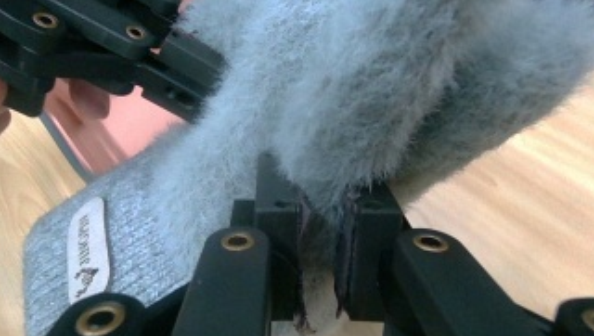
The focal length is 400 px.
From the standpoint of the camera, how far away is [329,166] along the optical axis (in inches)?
3.41

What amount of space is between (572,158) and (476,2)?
30.0 cm

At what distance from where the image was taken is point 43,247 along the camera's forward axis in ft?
0.41

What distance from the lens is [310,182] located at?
88mm

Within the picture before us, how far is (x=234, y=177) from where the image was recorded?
0.10m

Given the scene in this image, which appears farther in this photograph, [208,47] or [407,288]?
[208,47]

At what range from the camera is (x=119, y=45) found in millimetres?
104

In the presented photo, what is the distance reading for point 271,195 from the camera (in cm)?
8.3

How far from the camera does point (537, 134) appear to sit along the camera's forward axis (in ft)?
1.09

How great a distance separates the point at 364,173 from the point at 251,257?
3.4cm

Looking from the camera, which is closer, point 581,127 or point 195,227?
point 195,227

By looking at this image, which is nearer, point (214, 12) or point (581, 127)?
point (214, 12)

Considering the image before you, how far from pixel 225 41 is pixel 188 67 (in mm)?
14

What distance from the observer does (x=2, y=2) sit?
8.7 centimetres

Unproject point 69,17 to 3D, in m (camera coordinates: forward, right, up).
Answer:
(0.098, -0.058, 0.038)

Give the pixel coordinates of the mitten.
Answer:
[359, 58]

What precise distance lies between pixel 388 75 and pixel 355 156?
18 mm

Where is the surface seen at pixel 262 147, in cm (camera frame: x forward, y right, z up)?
(9.8, -0.9, 0.5)
